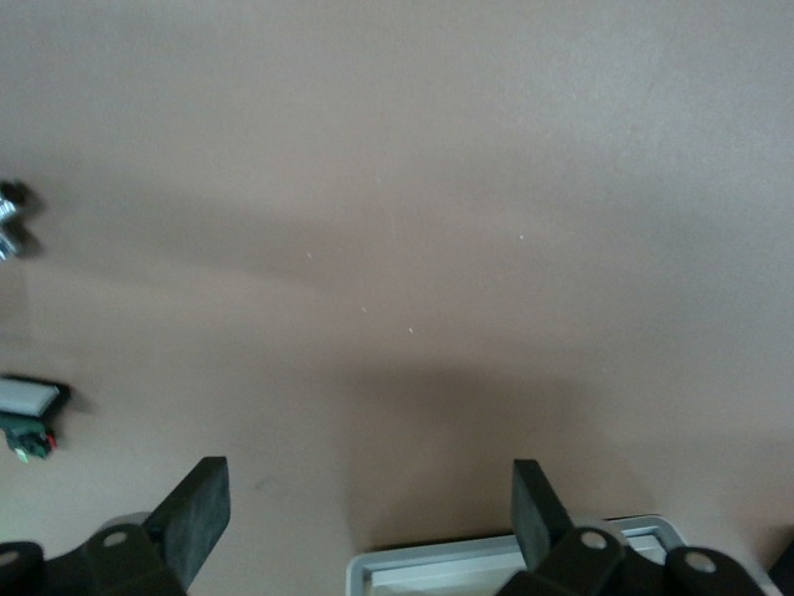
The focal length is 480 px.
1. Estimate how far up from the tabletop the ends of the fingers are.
0.170 meters
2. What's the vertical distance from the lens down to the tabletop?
0.290 meters
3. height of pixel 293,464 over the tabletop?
0.000 meters
